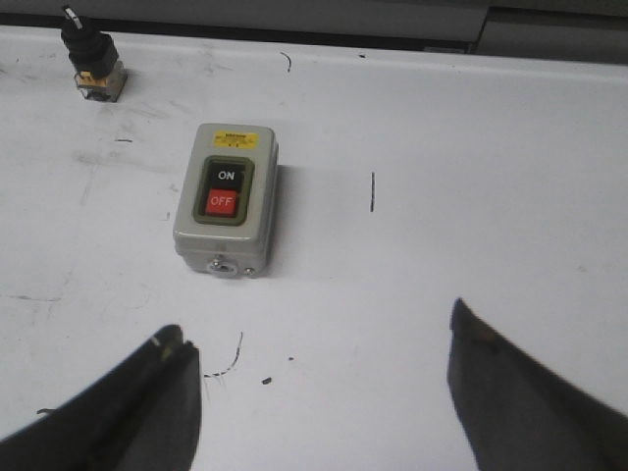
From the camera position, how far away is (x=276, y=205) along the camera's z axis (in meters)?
0.37

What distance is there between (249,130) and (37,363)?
0.664ft

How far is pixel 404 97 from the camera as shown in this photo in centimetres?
43.0

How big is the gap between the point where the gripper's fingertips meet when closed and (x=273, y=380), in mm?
198

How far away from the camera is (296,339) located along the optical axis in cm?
31.5

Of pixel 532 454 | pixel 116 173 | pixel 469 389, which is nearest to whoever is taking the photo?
pixel 532 454

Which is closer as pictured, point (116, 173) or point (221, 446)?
point (221, 446)

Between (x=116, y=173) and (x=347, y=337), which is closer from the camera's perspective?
(x=347, y=337)

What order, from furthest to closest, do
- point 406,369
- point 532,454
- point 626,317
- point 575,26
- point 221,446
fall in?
point 575,26 > point 626,317 > point 406,369 > point 221,446 > point 532,454

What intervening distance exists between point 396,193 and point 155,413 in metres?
0.31

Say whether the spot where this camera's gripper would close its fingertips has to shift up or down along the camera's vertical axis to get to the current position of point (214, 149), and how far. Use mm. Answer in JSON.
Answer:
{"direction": "up", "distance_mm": 83}

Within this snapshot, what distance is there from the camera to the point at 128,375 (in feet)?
0.29

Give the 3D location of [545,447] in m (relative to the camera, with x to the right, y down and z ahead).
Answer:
(0.034, 0.033, 0.072)

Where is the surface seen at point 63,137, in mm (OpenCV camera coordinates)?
(-203, -71, 400)

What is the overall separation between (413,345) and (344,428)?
6.8 cm

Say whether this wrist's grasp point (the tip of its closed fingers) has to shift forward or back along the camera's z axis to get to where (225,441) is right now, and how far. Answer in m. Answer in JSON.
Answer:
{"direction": "forward", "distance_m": 0.167}

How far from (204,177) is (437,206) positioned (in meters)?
0.18

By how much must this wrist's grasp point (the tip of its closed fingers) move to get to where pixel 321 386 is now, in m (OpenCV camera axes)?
(0.003, 0.068, 0.184)

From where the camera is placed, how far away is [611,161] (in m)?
0.40

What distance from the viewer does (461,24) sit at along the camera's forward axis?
0.44m

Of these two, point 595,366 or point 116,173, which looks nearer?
point 595,366

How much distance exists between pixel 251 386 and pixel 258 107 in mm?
235

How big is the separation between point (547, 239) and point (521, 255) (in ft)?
0.08

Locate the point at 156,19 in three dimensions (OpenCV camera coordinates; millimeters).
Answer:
(-147, -195, 464)

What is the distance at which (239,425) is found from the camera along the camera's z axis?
28.8 cm

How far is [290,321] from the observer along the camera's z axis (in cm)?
32.2

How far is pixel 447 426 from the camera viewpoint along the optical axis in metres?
0.29
